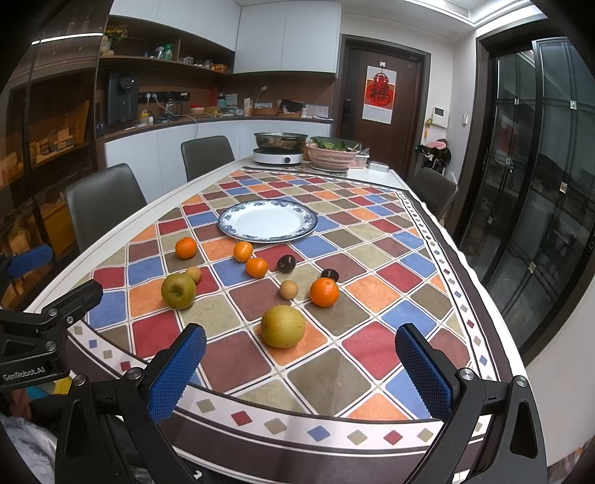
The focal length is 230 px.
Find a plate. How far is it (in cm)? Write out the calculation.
Location: (257, 220)
Endpoints: (218, 220), (317, 220)
Apparent size = 317 - 218 = 99 px
True size ≈ 21.7 cm
Depth = focal length × true size / apparent size = 230 × 21.7 / 99 = 50.4 cm
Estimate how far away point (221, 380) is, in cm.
20.5
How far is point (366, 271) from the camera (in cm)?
38.6
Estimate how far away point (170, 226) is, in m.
0.469
